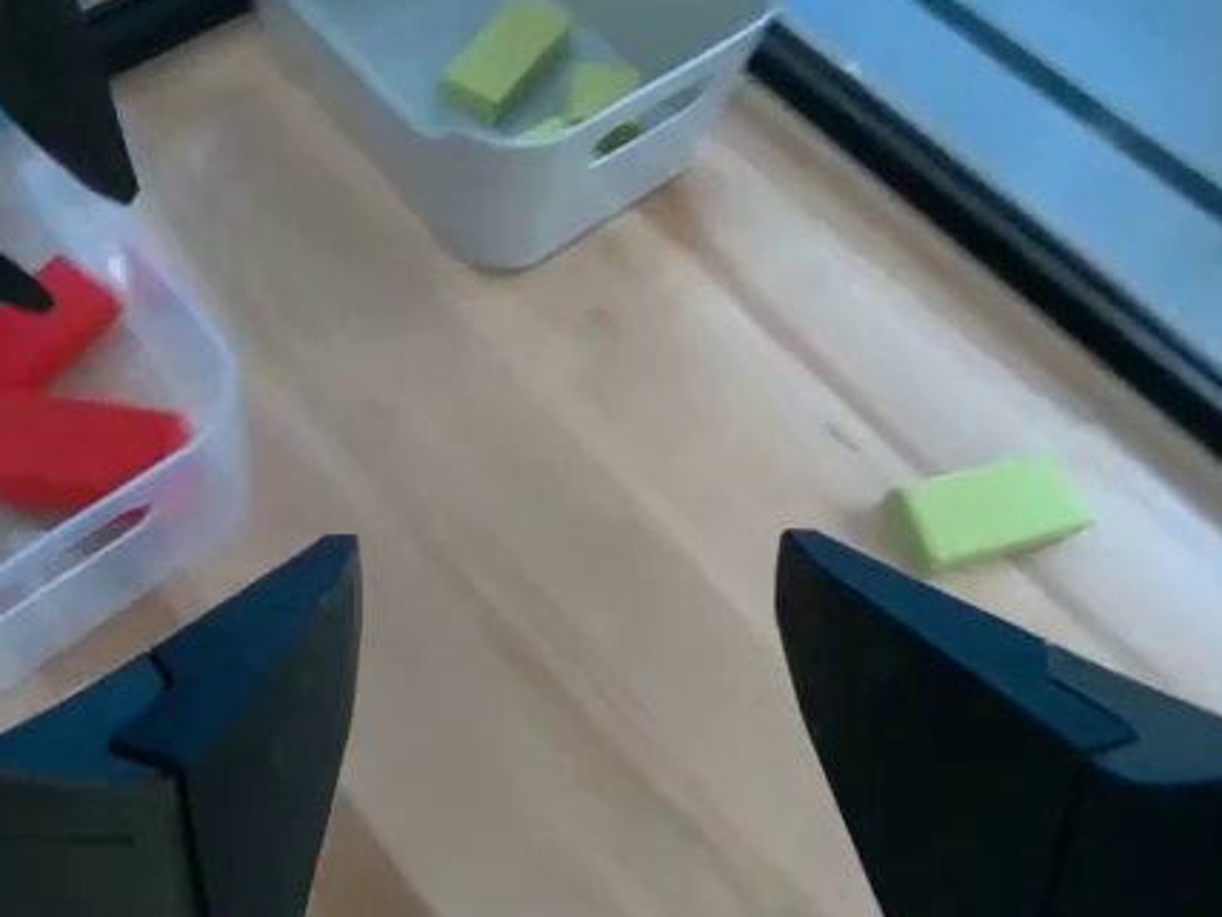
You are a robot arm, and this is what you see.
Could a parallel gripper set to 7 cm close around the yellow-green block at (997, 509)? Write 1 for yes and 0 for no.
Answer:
1
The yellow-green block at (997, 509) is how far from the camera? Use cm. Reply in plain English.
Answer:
Roughly 31.7 cm from the viewpoint.
